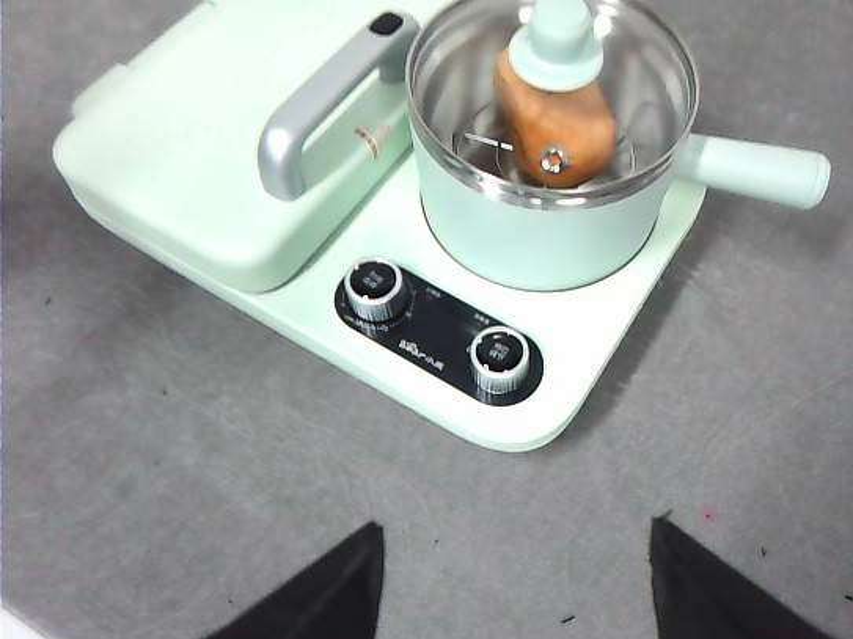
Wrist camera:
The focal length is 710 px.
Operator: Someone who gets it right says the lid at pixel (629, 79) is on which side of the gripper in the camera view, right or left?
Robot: right
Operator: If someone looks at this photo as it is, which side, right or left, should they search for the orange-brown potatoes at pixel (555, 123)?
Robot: right
